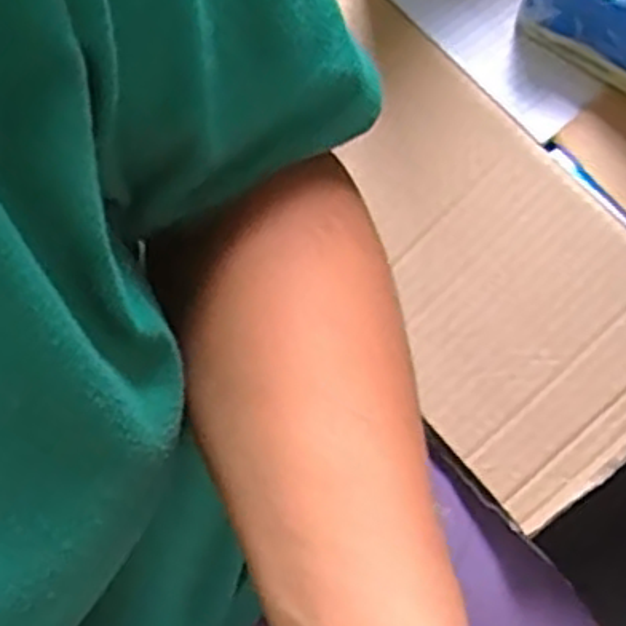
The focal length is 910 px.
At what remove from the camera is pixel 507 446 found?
44.6 centimetres

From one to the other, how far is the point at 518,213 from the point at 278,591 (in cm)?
27.9

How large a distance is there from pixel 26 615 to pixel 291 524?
2.76 inches

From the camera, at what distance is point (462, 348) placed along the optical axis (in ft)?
1.536

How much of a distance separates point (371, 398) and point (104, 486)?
7.8 cm

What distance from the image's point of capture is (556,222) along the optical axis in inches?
18.12

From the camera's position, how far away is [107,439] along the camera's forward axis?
233 mm

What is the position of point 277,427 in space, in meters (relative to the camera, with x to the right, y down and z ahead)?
(-0.010, 0.033, 0.261)

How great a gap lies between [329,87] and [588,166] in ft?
0.779

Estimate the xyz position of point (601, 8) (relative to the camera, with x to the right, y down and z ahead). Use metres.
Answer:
(0.142, -0.150, 0.444)

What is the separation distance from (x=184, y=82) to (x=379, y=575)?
0.450 feet

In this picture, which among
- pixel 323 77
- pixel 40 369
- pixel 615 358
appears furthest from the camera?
pixel 615 358

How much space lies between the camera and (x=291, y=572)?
0.244 m

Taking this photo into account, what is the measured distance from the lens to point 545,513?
43.4cm

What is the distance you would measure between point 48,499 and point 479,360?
28.1 cm

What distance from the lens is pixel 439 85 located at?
1.633 feet

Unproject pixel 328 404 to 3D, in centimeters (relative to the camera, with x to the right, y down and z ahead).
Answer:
(0.5, 2.6, 26.0)

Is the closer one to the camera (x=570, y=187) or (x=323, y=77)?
(x=323, y=77)

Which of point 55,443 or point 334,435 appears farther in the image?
point 334,435

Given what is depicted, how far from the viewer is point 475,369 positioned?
46.2 cm

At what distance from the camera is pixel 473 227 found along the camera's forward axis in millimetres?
470

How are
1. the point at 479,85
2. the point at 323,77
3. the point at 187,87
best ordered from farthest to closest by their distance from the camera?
the point at 479,85, the point at 323,77, the point at 187,87

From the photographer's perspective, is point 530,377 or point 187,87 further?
point 530,377
